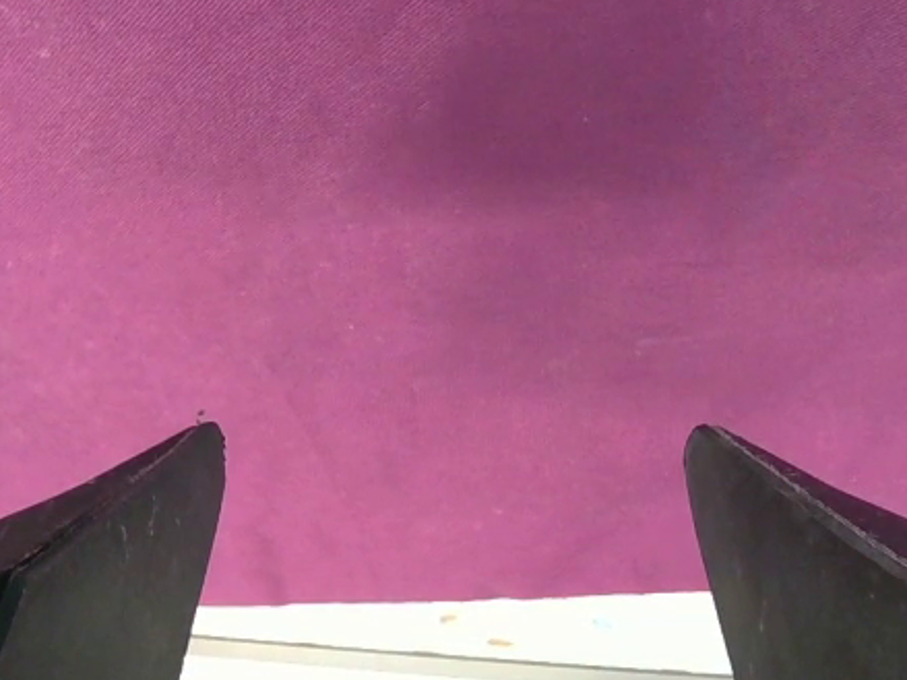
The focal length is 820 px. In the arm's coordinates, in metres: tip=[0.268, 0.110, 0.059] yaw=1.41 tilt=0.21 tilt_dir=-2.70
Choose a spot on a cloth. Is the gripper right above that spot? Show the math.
Cloth: at (465, 164)
Where the gripper would land: (480, 280)
Error right in the picture: about -0.004 m
Error up in the picture: about 0.030 m
Picture right, in the arm's axes = (cos(yaw), sin(yaw)) = (cos(1.41), sin(1.41)) = (0.160, 0.987)
Picture up, in the arm's axes = (-sin(yaw), cos(yaw)) = (-0.987, 0.160)
Move = error right * picture right + error up * picture up = -0.004 * (0.160, 0.987) + 0.030 * (-0.987, 0.160) = (-0.030, 0.001) m
Target = tip + move = (0.268, 0.110) + (-0.030, 0.001) = (0.238, 0.111) m
Length of the move = sqrt((-0.030)^2 + 0.001^2) = 0.030 m
Lined up (within 0.02 m)? 0.030 >= 0.02, so no
